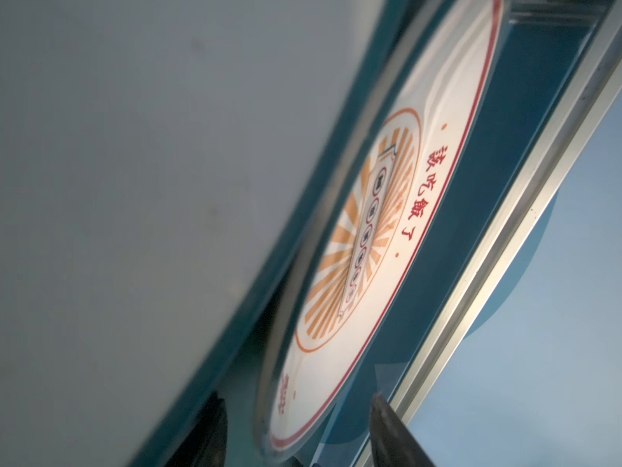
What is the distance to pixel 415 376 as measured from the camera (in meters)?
0.301

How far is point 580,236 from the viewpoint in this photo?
0.839 ft

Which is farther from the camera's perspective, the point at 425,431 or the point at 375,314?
the point at 425,431

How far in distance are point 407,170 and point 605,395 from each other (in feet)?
1.028

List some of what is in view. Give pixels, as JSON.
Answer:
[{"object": "orange sunburst", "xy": [378, 242]}]

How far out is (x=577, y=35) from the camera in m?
0.217

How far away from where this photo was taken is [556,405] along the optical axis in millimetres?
279

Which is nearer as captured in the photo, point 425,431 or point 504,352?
point 504,352

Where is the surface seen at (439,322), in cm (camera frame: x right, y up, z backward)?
(13.5, -8.9, -27.7)

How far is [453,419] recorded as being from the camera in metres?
0.334

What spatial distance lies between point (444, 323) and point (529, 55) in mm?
230

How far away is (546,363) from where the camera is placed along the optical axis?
28.0 centimetres

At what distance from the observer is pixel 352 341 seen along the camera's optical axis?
226 millimetres

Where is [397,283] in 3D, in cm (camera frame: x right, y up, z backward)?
(8.3, -4.7, -25.5)

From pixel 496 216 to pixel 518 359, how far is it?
0.165 metres

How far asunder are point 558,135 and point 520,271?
0.125 meters

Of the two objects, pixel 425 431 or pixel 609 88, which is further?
pixel 425 431

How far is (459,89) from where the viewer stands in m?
0.137
